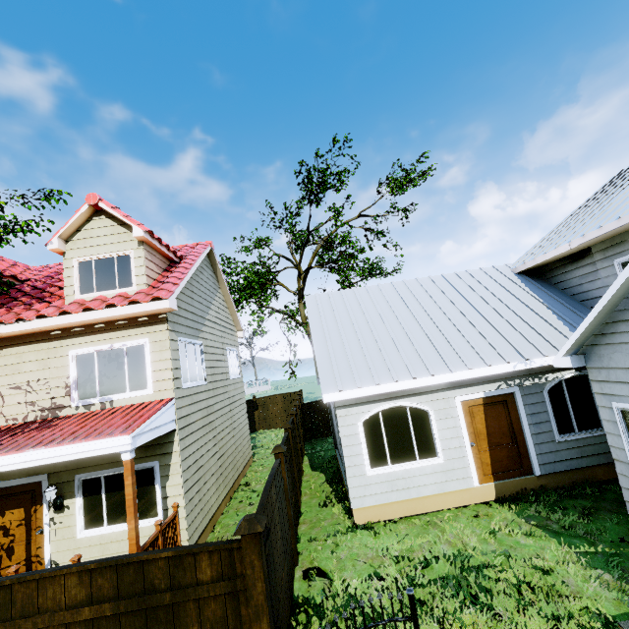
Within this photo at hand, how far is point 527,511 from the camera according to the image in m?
7.15

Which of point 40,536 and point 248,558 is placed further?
point 40,536

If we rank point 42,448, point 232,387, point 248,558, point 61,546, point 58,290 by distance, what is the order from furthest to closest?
point 232,387 → point 58,290 → point 61,546 → point 42,448 → point 248,558

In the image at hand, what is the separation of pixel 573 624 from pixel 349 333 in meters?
6.94

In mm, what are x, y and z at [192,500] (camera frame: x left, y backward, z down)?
(3079, -7914, 4687)

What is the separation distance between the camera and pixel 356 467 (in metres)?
8.02

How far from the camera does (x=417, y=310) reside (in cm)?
1027

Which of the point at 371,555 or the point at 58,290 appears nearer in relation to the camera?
the point at 371,555

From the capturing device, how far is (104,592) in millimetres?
3691

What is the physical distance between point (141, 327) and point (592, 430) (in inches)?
474

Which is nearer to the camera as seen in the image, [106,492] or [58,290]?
[106,492]

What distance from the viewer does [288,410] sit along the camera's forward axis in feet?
75.2

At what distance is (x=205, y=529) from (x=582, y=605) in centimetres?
804

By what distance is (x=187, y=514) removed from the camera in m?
7.51

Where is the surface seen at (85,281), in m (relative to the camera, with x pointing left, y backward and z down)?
(6.05, -8.32, -0.87)

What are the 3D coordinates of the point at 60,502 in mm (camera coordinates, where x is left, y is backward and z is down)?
(5961, -7379, 4416)

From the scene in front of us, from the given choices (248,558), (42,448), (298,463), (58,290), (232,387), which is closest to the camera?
(248,558)

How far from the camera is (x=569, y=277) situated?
9.88 meters

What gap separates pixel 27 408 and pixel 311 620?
314 inches

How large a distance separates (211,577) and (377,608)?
131 inches

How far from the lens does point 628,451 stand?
5707 mm

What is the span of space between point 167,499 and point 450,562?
6.30 m

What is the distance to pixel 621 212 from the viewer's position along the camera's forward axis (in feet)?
25.0
